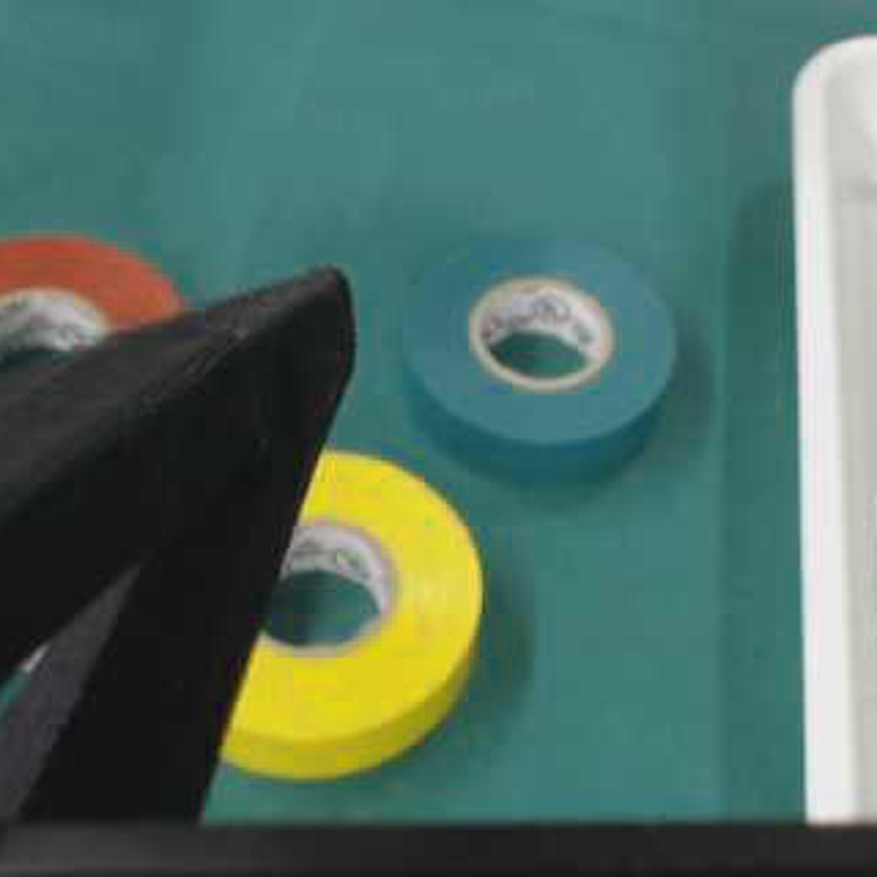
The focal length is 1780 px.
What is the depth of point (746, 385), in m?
0.47
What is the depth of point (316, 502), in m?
0.41
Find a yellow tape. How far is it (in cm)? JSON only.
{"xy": [332, 711], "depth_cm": 37.3}
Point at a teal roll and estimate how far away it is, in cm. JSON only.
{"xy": [538, 343], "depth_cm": 47.2}
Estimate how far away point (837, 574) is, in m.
0.39
